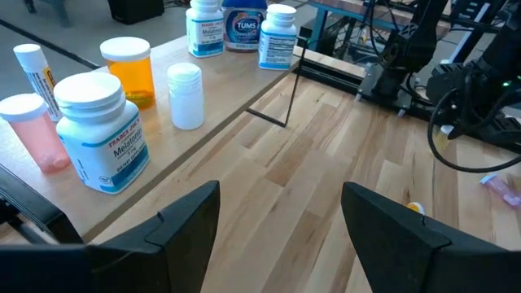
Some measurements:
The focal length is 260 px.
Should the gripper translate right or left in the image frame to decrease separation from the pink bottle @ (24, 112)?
Left
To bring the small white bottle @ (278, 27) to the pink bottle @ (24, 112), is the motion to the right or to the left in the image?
Left
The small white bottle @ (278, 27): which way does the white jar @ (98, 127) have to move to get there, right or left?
Right
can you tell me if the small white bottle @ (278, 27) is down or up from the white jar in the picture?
Up
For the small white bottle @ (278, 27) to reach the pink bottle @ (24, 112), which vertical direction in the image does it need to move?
Down
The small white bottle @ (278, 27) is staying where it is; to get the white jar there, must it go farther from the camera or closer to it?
Farther
